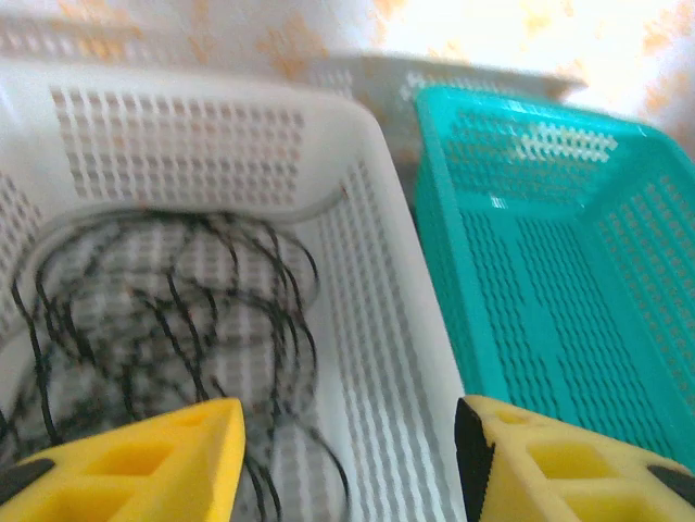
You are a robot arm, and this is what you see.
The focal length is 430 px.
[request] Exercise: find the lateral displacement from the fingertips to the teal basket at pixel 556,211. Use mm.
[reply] right by 219 mm
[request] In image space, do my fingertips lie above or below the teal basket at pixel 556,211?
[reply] below
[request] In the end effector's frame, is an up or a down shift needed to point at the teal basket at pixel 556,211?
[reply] down
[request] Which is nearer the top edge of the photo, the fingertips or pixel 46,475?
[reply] the fingertips
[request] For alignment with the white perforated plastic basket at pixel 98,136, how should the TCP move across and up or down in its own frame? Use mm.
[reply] left by 172 mm, up by 23 mm
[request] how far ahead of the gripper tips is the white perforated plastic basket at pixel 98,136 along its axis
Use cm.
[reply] 22.7 cm
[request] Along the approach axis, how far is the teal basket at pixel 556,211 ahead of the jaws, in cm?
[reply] 36.0 cm
